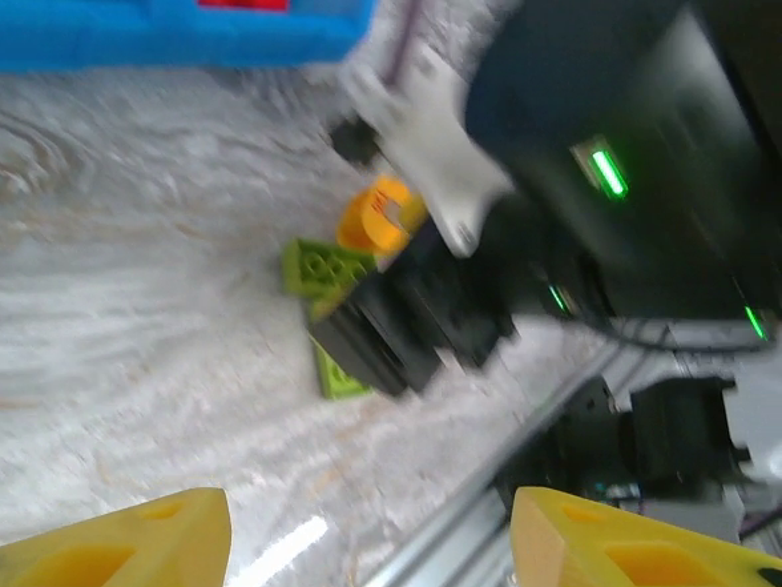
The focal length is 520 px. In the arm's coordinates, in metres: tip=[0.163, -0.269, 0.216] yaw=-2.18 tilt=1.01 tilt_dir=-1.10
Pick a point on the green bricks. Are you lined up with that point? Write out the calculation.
Green bricks: pixel (327, 266)
Spot straight below the gripper: (112, 526)
Offset right in the image ≈ 0.098 m
Offset up in the image ≈ 0.157 m
Image right, in the arm's axes = (cos(yaw), sin(yaw)) = (cos(-2.18), sin(-2.18)) = (-0.572, -0.820)
Image up, in the arm's axes = (-sin(yaw), cos(yaw)) = (0.820, -0.572)
Move = offset right × image right + offset up × image up = 0.098 × (-0.572, -0.820) + 0.157 × (0.820, -0.572) = (0.073, -0.170) m
Goal = tip + move = (0.163, -0.269) + (0.073, -0.170) = (0.236, -0.439) m
Distance to move = √(0.073² + (-0.170)²) = 0.185 m
Lined up (within 0.02 m)? 0.185 ≥ 0.02, so no
